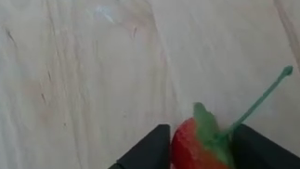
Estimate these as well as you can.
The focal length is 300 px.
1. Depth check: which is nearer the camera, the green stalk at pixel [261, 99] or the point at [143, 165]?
the point at [143, 165]
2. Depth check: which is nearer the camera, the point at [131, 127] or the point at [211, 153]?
the point at [211, 153]
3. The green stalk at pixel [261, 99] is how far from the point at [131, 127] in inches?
approx. 1.9 inches
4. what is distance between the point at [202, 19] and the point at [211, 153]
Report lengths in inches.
approx. 2.0 inches
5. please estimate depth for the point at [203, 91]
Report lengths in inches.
approx. 4.3 inches
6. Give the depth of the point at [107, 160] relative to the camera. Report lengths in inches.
approx. 4.6 inches
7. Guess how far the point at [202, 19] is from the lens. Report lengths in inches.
approx. 4.4 inches
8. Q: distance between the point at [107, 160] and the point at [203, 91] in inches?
approx. 1.8 inches
